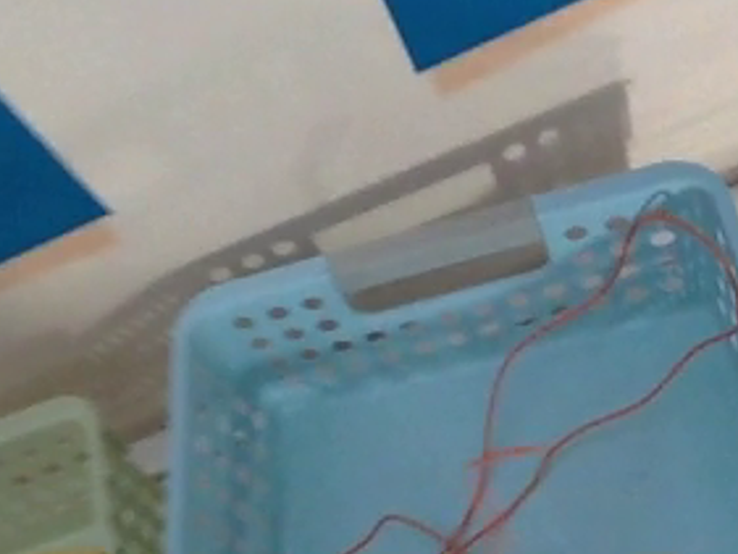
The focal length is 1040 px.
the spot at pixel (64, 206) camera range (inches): 15
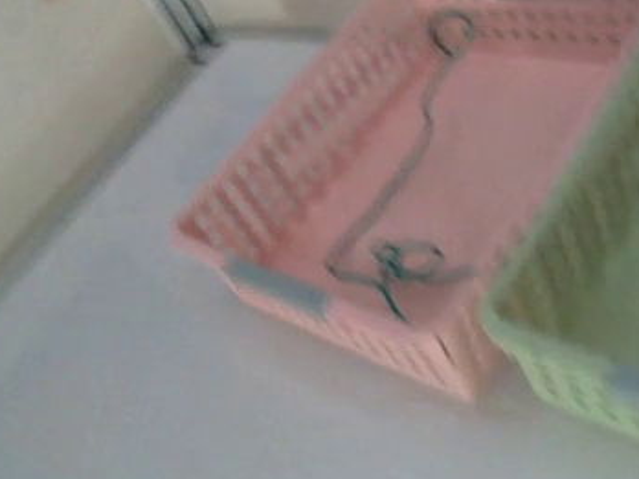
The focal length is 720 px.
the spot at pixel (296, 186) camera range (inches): 20
